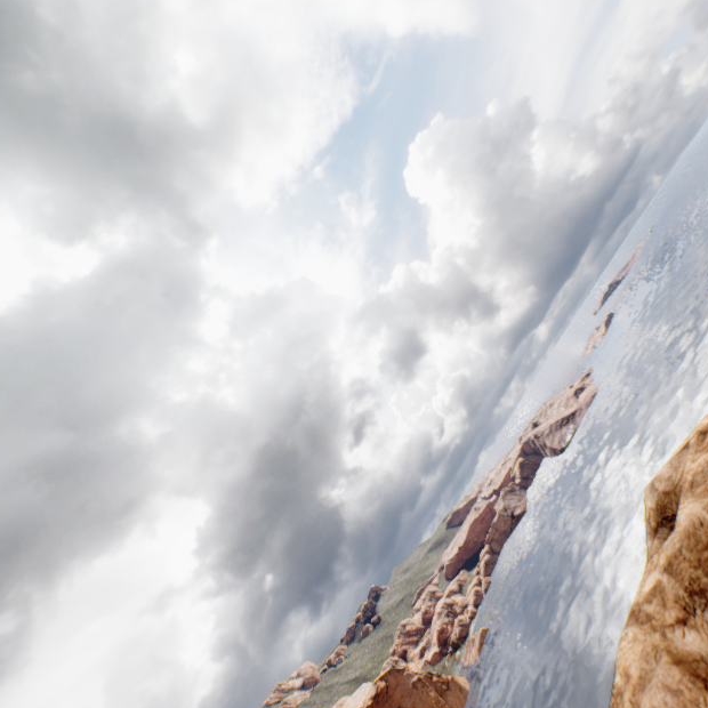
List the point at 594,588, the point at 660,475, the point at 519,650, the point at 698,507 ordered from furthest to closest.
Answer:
the point at 519,650 > the point at 594,588 > the point at 660,475 > the point at 698,507

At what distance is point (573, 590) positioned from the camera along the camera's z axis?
2766 inches

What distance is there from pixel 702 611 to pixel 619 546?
8170cm

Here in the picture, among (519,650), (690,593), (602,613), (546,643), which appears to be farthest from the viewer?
(519,650)

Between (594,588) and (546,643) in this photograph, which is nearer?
(594,588)

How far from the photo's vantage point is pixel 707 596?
124 inches

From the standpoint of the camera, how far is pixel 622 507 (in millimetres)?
70843

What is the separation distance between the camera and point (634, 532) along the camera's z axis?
62.3 metres

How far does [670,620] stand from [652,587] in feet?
1.92

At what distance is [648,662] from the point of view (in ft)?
10.9

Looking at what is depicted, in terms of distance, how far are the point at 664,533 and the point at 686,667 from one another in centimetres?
171

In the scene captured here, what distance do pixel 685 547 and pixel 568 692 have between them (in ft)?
251

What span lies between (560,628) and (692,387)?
53.0 metres

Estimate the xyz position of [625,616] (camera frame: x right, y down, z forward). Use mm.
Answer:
(39212, 37926, 52456)

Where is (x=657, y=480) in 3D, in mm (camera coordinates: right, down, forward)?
(4146, 1731, 4961)

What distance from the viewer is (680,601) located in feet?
11.0

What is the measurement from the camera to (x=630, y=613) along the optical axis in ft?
13.0

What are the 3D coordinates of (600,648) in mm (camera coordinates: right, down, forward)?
(36363, 43476, 53625)

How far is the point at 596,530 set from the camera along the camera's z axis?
7566cm

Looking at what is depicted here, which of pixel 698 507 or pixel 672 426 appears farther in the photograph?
pixel 672 426

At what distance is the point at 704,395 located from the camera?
218 feet

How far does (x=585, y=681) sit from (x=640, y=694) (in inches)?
2881

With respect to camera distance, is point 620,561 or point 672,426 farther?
point 672,426
